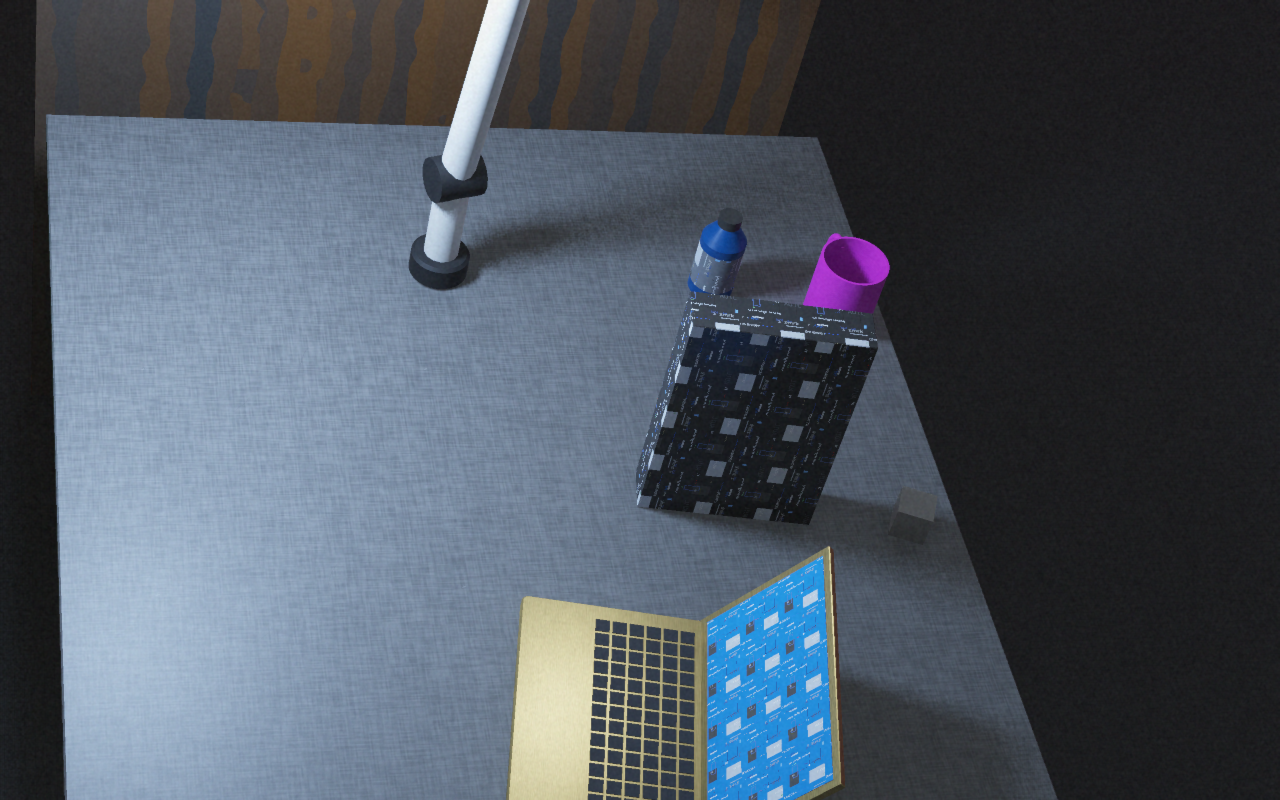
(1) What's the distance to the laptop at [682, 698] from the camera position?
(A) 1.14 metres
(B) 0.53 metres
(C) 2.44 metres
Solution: (C)
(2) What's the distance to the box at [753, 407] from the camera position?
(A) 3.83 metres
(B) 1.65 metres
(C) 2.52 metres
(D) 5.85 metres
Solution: (C)
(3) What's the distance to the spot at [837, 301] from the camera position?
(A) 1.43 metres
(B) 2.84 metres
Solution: (B)
